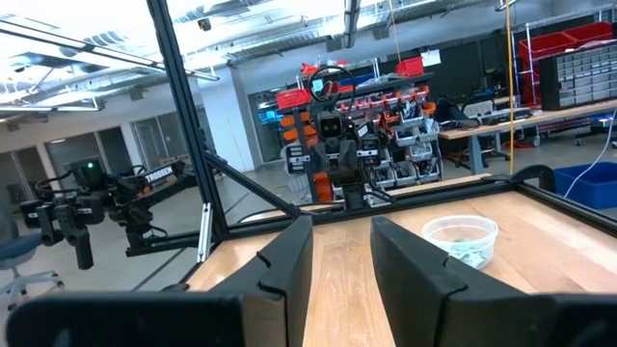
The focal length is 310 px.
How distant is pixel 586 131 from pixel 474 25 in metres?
1.982

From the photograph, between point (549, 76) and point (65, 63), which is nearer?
point (549, 76)

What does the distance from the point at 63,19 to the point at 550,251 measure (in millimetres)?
4774

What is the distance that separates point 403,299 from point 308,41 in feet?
17.221

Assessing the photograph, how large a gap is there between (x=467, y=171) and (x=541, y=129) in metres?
1.483

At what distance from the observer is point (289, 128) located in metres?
2.784

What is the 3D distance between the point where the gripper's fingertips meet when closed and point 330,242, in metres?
0.567

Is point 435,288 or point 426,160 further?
point 426,160

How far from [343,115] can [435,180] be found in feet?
5.711

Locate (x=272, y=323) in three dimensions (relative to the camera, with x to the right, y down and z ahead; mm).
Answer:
(-6, 23, 48)

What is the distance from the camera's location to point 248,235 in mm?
800

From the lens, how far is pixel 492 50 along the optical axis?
386.6cm

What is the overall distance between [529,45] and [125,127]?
561.7 cm

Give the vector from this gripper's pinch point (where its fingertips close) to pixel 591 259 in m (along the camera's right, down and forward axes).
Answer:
(0.371, 0.093, 0.308)

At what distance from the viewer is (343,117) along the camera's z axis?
25.47 inches

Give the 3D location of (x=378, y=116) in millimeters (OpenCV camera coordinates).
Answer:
(496, -430, 2220)

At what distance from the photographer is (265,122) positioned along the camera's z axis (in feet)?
16.990

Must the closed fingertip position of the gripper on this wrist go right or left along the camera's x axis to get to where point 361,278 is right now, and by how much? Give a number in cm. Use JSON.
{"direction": "right", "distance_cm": 7.3}

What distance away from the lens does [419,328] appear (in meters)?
0.070

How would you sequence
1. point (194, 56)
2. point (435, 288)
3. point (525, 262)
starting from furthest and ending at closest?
point (194, 56), point (525, 262), point (435, 288)

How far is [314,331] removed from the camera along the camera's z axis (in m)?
0.398

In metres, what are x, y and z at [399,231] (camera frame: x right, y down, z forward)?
(0.027, 0.016, 0.091)

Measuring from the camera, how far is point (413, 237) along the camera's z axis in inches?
3.44

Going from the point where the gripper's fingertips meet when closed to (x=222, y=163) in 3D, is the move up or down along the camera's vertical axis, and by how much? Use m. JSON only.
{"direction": "up", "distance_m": 0.052}

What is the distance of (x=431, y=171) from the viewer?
221.0 centimetres

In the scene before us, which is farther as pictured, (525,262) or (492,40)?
(492,40)

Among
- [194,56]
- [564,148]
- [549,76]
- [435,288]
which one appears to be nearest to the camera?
[435,288]
